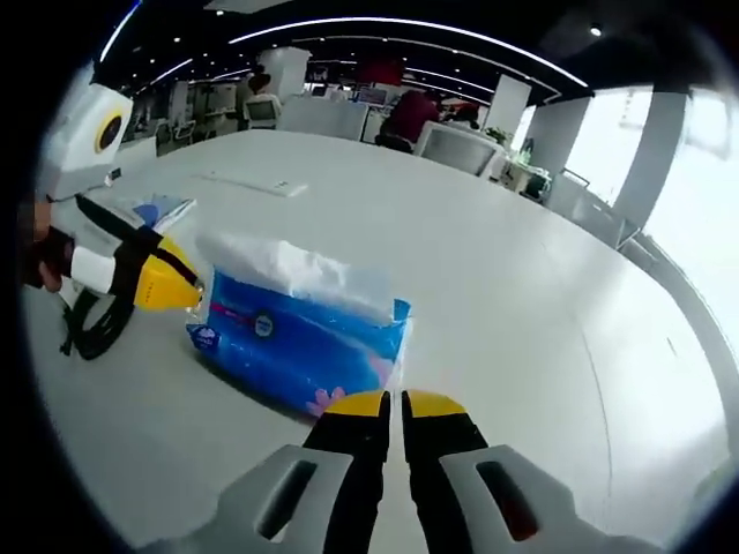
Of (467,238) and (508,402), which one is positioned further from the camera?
(467,238)

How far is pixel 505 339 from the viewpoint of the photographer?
8.79 inches

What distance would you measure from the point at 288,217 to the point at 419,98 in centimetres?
220.3

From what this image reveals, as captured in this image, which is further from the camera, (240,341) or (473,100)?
(473,100)

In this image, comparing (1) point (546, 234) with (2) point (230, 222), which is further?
(1) point (546, 234)

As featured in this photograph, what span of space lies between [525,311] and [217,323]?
1.034 feet

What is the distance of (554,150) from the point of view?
2.74 metres

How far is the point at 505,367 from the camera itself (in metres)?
0.20

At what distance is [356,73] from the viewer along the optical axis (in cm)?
234.2

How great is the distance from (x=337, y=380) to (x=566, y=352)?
265 mm

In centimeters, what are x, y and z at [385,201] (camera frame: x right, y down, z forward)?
(-0.4, -14.1, 41.8)

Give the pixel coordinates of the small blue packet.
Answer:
(156, 211)

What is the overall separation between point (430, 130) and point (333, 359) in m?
1.20

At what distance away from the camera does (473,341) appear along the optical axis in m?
0.21

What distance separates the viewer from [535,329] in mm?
246

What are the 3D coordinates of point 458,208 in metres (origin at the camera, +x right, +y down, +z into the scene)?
(0.153, -0.155, 0.490)

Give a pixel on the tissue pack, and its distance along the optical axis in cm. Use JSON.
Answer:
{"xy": [296, 330], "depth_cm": 12.5}

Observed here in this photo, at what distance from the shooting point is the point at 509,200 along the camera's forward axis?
0.71 m

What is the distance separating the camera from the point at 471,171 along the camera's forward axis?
119.3 centimetres
